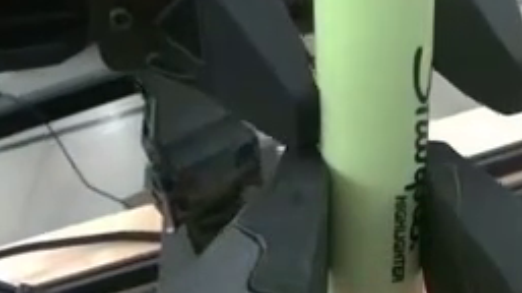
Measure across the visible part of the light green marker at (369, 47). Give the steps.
Actual span ~ 1.5 cm
Opposite edges: (315, 47), (429, 47)
Span in pixels = 429 - 315 = 114 px
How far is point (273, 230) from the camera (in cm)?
7.4
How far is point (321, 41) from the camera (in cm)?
8.8
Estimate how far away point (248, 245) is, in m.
0.070
